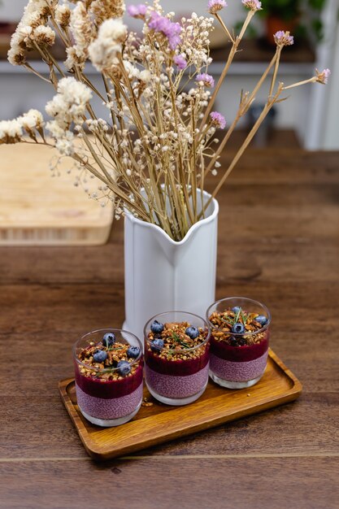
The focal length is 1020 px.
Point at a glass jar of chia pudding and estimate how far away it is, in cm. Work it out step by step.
Position in the image: (176, 357)
Edges: (176, 404), (177, 311)
Span in pixels = sqrt((177 - 176)^2 + (404 - 311)^2) = 93 px
Real span: about 9.7 cm
Distance = focal length * real span / span in pixels = 1020 * 9.7 / 93 = 106.4 cm
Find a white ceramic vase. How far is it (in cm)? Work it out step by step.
Position in the image: (168, 268)
Edges: (123, 327), (217, 202)
Span in pixels = sqrt((217 - 123)^2 + (327 - 202)^2) = 156 px
Real span: about 17.3 cm
Distance = focal length * real span / span in pixels = 1020 * 17.3 / 156 = 113.1 cm
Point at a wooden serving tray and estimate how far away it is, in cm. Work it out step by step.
Position in the image: (185, 415)
Edges: (80, 435), (300, 386)
Span in pixels = sqrt((300 - 80)^2 + (435 - 386)^2) = 225 px
Real span: about 23.7 cm
Distance = focal length * real span / span in pixels = 1020 * 23.7 / 225 = 107.4 cm
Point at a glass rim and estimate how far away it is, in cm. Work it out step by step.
Position in the image: (106, 331)
Edges: (73, 354), (141, 344)
Span in pixels = sqrt((141 - 73)^2 + (354 - 344)^2) = 69 px
Real span: about 7.1 cm
Distance = focal length * real span / span in pixels = 1020 * 7.1 / 69 = 105.0 cm
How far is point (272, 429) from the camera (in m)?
1.079
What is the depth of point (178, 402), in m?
1.091
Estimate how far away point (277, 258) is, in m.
1.400
